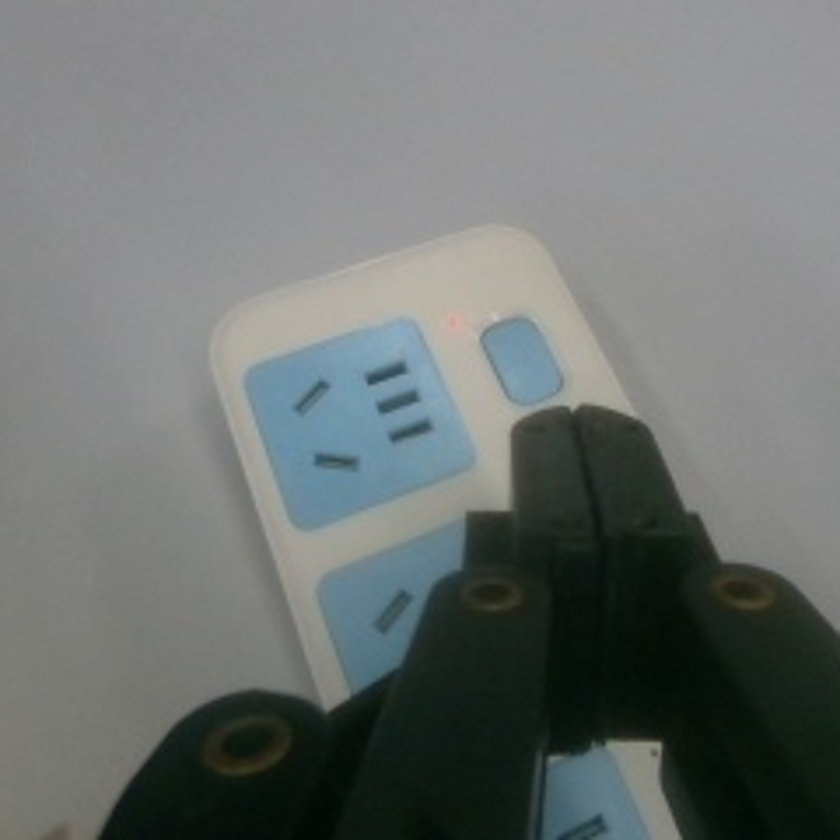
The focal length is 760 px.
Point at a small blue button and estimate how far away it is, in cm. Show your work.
Position in the image: (516, 344)
Edge pixels: (499, 372), (549, 347)
Apparent size = √((549 - 499)² + (372 - 347)²) = 56 px
True size ≈ 1.1 cm
Depth = focal length × true size / apparent size = 760 × 1.1 / 56 = 14.9 cm
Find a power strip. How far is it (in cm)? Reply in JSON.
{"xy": [386, 362], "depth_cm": 14.5}
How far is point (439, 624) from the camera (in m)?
0.07
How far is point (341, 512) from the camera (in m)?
0.13
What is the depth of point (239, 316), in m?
0.15
